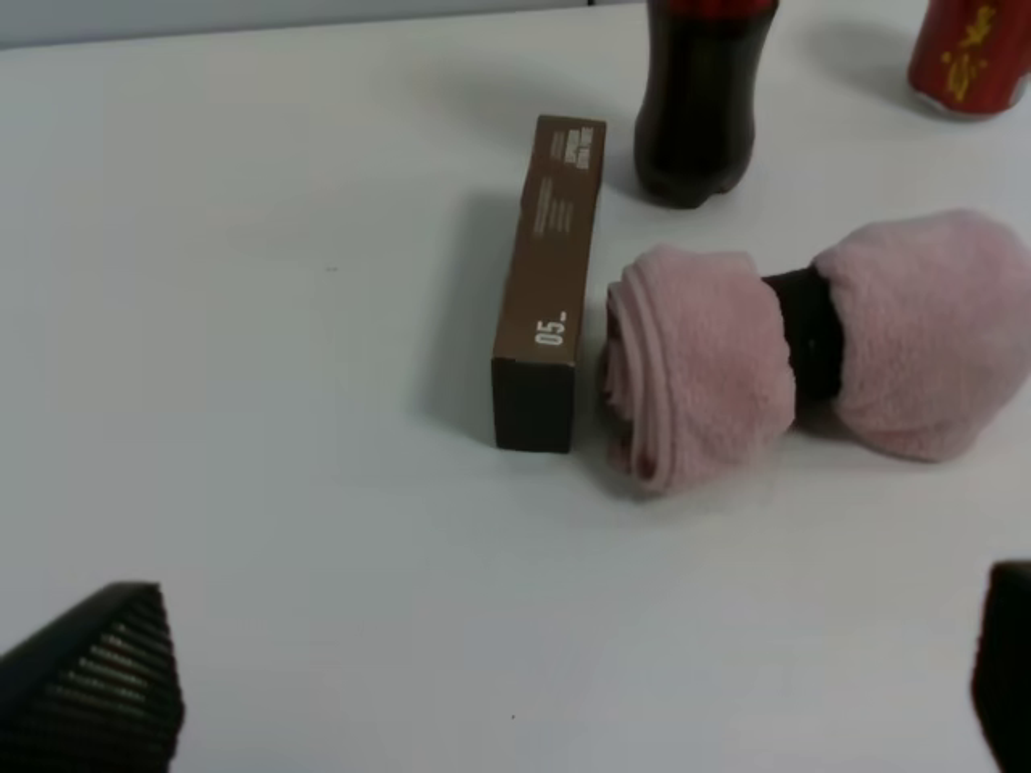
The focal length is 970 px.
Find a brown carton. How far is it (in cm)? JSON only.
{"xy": [542, 310], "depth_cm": 38.9}
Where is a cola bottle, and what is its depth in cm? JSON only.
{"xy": [696, 121], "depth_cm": 46.8}
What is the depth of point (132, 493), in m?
0.415
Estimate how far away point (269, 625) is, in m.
0.379
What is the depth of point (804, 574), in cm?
38.9
